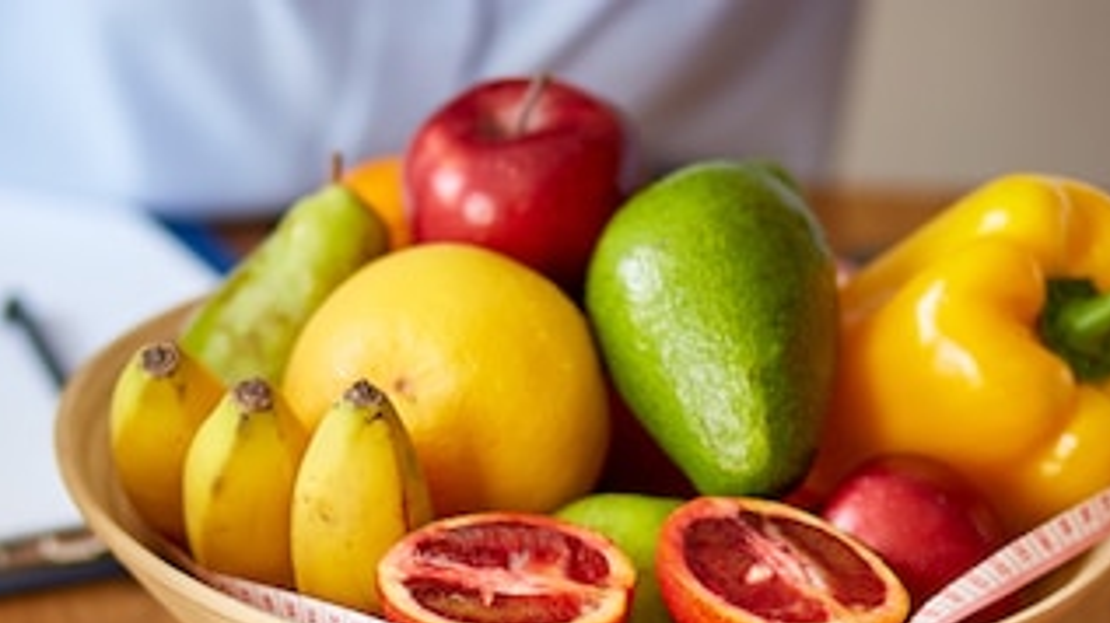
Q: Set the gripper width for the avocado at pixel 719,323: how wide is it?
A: Approx. 69 mm
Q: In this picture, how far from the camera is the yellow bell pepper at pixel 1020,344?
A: Approx. 1182 mm
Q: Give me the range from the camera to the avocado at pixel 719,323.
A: Approx. 1130 mm
